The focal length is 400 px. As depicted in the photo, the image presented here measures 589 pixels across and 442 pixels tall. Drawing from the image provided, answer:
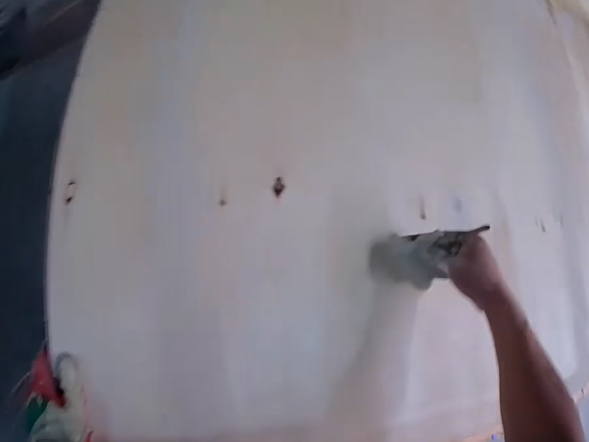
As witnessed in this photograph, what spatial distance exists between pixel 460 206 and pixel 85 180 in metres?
0.599

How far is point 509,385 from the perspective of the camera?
38.7 centimetres

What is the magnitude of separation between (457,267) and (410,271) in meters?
0.090

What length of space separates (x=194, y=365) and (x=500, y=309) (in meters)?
0.385

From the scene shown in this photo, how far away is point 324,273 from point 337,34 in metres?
0.418

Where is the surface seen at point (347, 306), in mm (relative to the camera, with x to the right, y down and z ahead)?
(73, 119, 545)

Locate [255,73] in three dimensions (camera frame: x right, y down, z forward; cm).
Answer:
(-7.0, -22.9, 59.7)

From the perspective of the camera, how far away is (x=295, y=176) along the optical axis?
0.568 meters

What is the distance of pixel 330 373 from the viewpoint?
512 millimetres

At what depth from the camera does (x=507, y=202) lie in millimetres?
702

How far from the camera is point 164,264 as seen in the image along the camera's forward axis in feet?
1.612

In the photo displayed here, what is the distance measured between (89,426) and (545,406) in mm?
525

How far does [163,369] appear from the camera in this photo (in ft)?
1.476

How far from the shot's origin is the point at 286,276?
0.532 m

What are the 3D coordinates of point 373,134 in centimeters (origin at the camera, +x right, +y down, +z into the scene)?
(12.4, -14.0, 62.7)

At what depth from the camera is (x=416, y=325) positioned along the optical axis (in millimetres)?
560

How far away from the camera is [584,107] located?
3.024ft
